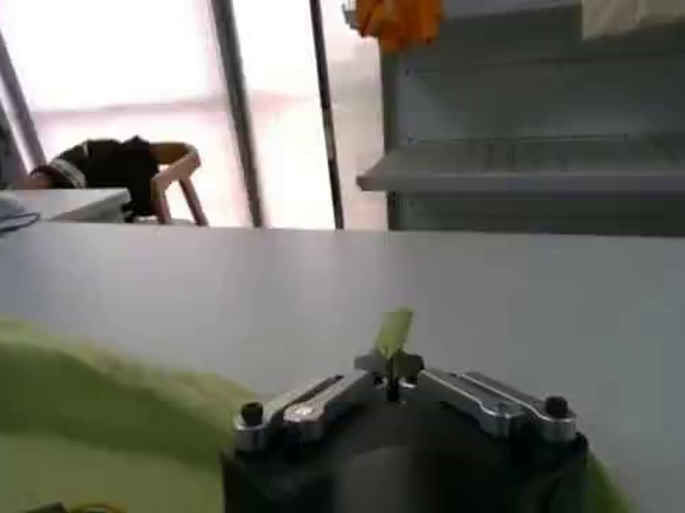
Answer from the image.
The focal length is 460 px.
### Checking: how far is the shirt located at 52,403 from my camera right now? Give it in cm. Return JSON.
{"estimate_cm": 28.1}

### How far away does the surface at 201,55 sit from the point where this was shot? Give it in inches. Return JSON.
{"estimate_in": 73.8}

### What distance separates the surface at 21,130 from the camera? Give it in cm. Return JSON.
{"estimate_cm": 238.7}

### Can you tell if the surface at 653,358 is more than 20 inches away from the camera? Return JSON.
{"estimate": false}

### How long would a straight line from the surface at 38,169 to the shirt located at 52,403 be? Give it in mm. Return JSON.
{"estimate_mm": 1757}

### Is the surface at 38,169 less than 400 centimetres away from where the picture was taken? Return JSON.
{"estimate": true}

